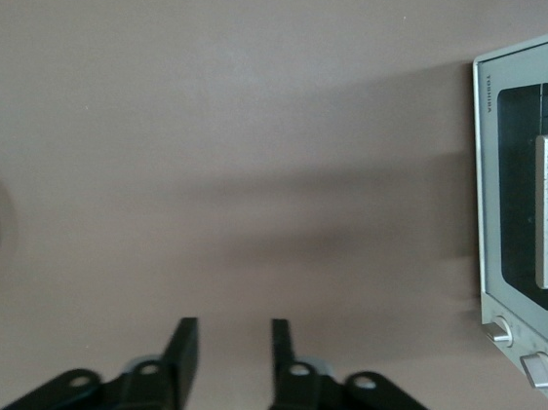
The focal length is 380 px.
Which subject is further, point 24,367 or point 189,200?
point 24,367

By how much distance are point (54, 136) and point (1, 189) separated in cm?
10.8

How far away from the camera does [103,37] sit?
1.512ft

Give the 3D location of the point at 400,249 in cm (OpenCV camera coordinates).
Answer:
(17.4, 6.2, 52.3)

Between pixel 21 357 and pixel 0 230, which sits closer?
pixel 0 230

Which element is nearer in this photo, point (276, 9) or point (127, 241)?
point (276, 9)

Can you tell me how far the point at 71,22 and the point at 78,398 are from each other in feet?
1.640

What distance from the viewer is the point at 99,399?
10.0cm

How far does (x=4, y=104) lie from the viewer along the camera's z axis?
0.477 m

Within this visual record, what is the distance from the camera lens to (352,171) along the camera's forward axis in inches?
19.66

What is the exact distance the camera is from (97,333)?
54.8cm

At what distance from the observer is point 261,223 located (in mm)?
514

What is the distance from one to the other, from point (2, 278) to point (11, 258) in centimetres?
3.5

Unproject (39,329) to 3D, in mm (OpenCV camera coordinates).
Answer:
(-350, 186, 546)

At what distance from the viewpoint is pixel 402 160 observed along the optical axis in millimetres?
497

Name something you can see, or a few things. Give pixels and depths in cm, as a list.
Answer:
- oven door (523,199): 39.9 cm

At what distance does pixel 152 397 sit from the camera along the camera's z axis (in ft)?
0.306

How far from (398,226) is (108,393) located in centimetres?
46.6
